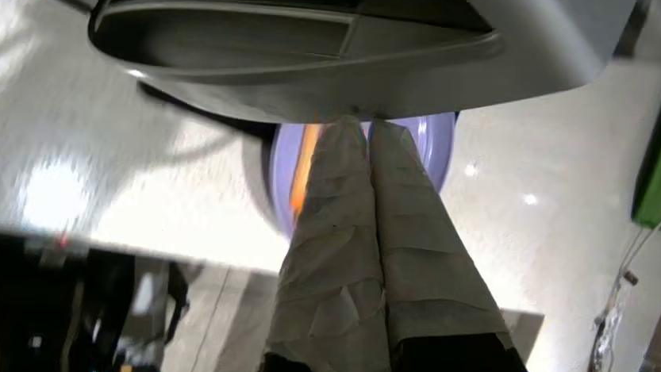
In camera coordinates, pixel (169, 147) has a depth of 34 cm.
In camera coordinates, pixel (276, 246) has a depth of 42 cm.
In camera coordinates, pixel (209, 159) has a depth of 36 cm.
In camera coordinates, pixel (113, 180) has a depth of 32 cm.
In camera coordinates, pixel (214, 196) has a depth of 37 cm.
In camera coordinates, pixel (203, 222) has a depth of 37 cm.
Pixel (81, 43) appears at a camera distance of 29 cm.
